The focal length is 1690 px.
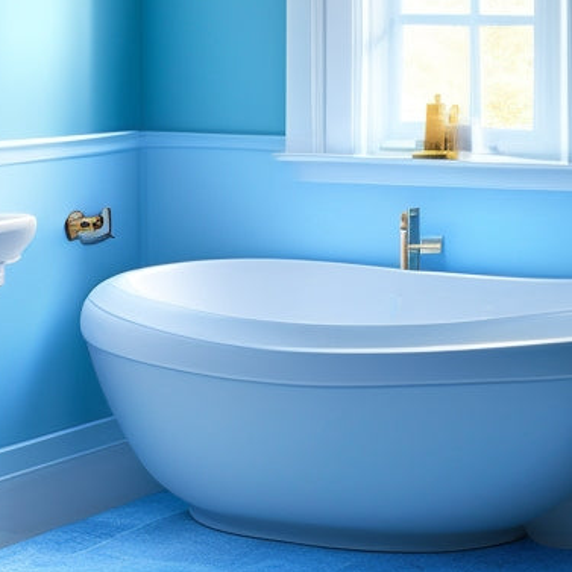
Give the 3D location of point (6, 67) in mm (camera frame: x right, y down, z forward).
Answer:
(-670, -524, 4021)

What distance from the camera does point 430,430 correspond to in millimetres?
3600

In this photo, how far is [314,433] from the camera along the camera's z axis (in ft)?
12.0

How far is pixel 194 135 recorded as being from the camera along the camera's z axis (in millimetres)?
4590

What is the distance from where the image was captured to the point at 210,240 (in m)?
4.62

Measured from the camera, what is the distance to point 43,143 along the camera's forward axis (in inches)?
164

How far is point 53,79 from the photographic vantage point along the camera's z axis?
4213mm

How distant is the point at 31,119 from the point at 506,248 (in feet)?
3.99

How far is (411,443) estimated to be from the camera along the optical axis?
11.9 feet

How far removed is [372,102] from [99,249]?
82 cm

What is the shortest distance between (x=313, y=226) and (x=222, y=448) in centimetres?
89

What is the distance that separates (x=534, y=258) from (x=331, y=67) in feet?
2.39

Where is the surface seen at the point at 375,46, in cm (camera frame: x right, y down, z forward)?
(23, -63, 441)

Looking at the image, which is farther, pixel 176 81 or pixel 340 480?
pixel 176 81

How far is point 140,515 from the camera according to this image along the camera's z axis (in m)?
4.30

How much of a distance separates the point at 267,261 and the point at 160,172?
471 millimetres

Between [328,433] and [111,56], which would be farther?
[111,56]

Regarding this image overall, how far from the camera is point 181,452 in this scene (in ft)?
12.7

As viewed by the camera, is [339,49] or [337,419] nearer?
[337,419]

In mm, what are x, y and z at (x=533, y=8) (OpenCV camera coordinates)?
(618, -695, 4242)

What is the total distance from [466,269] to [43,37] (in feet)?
3.96
